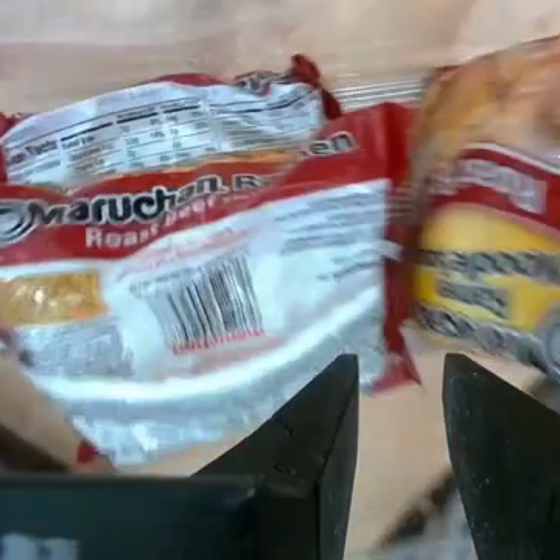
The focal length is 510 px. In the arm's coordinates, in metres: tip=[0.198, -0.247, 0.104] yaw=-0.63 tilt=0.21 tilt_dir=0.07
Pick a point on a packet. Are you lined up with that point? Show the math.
Packet: at (95, 129)
Spot straight below the gripper: (332, 272)
Error right in the image ≈ -0.088 m
Error up in the image ≈ 0.058 m
Image right, in the arm's axes = (cos(yaw), sin(yaw)) = (cos(-0.63), sin(-0.63)) = (0.808, -0.589)
Image up, in the arm's axes = (-sin(yaw), cos(yaw)) = (0.589, 0.808)
Move = error right × image right + error up × image up = -0.088 × (0.808, -0.589) + 0.058 × (0.589, 0.808) = (-0.037, 0.099) m
Goal = tip + move = (0.198, -0.247) + (-0.037, 0.099) = (0.161, -0.148) m
Length of the move = √((-0.037)² + 0.099²) = 0.106 m
Lined up (within 0.02 m)? 0.106 ≥ 0.02, so no
